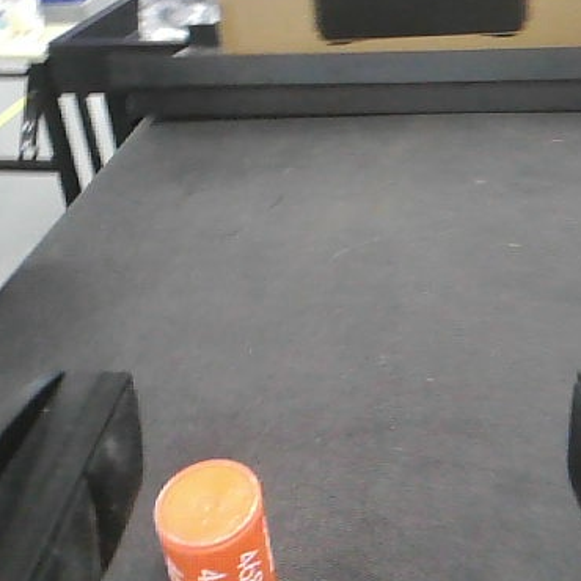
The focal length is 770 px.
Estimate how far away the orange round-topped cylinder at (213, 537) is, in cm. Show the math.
Physical size: about 4.4 cm
Opposite edges: (162, 546), (267, 529)
Size in the image = sqrt((267 - 162)^2 + (546 - 529)^2) = 106 px
Depth = focal length * physical size / size in the image = 770 * 4.4 / 106 = 32.0 cm
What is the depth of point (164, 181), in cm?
79.4
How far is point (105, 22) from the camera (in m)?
1.436
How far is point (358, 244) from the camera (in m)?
0.661
